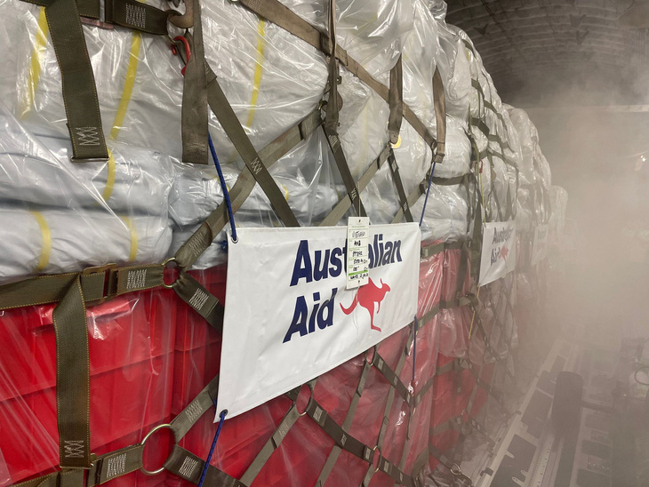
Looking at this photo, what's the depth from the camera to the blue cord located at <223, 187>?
116.2cm.

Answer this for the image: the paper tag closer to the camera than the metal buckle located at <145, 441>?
No.

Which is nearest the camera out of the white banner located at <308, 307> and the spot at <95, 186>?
The spot at <95, 186>.

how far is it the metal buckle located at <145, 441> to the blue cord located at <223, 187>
57.7cm.

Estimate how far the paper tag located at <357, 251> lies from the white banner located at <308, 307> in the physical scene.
31.4cm.

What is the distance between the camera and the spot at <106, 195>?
96.8cm.

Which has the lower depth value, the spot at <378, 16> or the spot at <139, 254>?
The spot at <139, 254>.

